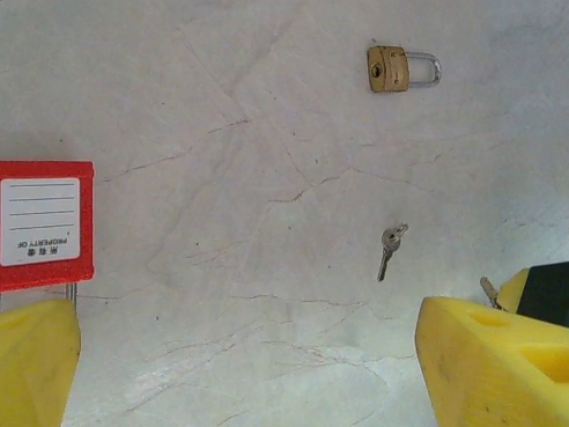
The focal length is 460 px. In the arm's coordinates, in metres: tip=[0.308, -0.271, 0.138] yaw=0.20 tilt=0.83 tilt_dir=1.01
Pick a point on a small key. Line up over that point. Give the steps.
Small key: pixel (392, 235)
Going straight down, the gripper lands at: (90, 268)
Gap right in the image ≈ 0.203 m
Gap up in the image ≈ 0.001 m
Image right, in the arm's axes = (cos(yaw), sin(yaw)) = (cos(0.20), sin(0.20)) = (0.980, 0.199)
Image up, in the arm's axes = (-sin(yaw), cos(yaw)) = (-0.199, 0.980)
Move = gap right * image right + gap up * image up = 0.203 * (0.980, 0.199) + 0.001 * (-0.199, 0.980) = (0.199, 0.041) m
New position = tip + move = (0.308, -0.271) + (0.199, 0.041) = (0.507, -0.230) m
Distance to move = sqrt(0.199^2 + 0.041^2) = 0.203 m
Lined up to begin with (within 0.02 m)? 0.203 >= 0.02, so no
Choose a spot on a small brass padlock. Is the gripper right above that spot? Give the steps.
Small brass padlock: pixel (386, 63)
Going straight down, the gripper lands at: (90, 268)
Gap right in the image ≈ 0.184 m
Gap up in the image ≈ 0.112 m
Image right, in the arm's axes = (cos(yaw), sin(yaw)) = (cos(0.20), sin(0.20)) = (0.980, 0.199)
Image up, in the arm's axes = (-sin(yaw), cos(yaw)) = (-0.199, 0.980)
Move = gap right * image right + gap up * image up = 0.184 * (0.980, 0.199) + 0.112 * (-0.199, 0.980) = (0.158, 0.146) m
New position = tip + move = (0.308, -0.271) + (0.158, 0.146) = (0.466, -0.125) m
Distance to move = sqrt(0.158^2 + 0.146^2) = 0.215 m
Lined up (within 0.02 m)? 0.215 >= 0.02, so no
